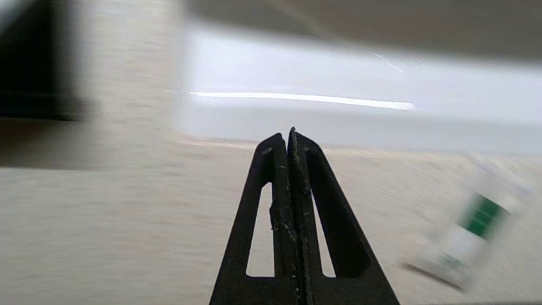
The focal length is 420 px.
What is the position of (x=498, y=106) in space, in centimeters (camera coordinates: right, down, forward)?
(24.2, -4.9, 45.7)

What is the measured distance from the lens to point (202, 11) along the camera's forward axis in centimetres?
36.8

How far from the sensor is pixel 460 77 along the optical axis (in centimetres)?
44.2

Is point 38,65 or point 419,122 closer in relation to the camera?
point 38,65

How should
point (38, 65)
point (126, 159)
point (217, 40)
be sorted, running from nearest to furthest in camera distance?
point (38, 65) < point (126, 159) < point (217, 40)

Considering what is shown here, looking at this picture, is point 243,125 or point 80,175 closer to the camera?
point 80,175

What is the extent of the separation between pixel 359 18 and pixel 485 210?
8.11 inches

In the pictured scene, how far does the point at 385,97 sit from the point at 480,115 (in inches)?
4.40

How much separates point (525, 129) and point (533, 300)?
0.623ft

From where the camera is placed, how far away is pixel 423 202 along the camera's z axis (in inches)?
12.43

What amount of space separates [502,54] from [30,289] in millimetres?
478

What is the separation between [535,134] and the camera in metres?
0.461

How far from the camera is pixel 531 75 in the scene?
45.6 cm

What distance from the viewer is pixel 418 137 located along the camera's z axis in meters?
0.438

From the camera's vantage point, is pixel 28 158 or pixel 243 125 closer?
pixel 28 158

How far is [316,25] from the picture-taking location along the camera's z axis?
39.9cm

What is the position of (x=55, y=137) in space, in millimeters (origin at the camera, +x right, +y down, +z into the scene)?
(-136, -9, 257)

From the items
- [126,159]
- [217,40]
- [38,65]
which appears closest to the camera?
[38,65]

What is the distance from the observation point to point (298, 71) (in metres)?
0.405

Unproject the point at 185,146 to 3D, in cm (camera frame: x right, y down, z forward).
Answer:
(-5.6, -0.4, 27.4)

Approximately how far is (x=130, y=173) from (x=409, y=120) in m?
0.291

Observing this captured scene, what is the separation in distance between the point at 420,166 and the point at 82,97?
0.775 ft

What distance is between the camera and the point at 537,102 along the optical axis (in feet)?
1.526
